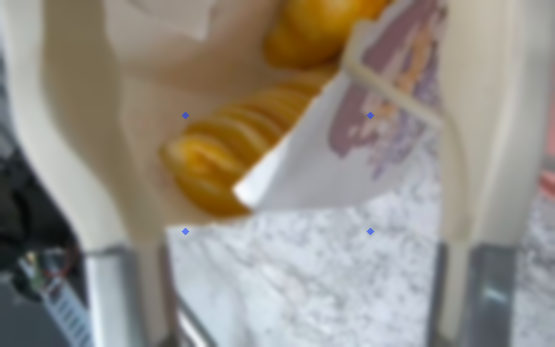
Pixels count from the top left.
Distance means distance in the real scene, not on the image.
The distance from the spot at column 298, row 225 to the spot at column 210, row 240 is 9.3 cm.
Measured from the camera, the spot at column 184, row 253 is 45.9 cm away.
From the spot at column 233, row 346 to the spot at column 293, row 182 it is 32.4 cm.
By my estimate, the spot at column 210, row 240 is 44.8 cm from the camera.
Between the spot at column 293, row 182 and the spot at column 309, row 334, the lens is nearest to the spot at column 293, row 182.
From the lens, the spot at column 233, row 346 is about 43.6 cm away.
